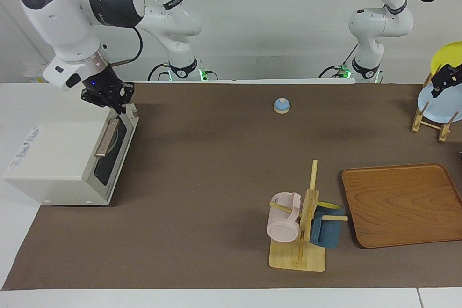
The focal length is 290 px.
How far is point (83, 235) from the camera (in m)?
0.859
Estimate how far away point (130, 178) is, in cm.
96.9
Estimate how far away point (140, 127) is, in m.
1.092
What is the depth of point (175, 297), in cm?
76.9
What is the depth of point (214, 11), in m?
1.622
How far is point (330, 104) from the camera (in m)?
1.182
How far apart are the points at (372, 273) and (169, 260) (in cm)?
57.7
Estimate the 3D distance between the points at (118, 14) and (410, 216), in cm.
94.7
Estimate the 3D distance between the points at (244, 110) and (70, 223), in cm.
68.5
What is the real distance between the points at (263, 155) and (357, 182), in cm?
33.5
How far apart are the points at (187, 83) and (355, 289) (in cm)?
99.4
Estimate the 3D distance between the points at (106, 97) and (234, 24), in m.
1.133
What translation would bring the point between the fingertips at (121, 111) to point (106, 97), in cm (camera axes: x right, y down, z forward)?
0.2, -2.8, -7.6
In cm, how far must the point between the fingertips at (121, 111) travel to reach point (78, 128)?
14.9
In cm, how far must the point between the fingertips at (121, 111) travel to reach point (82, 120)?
15.0
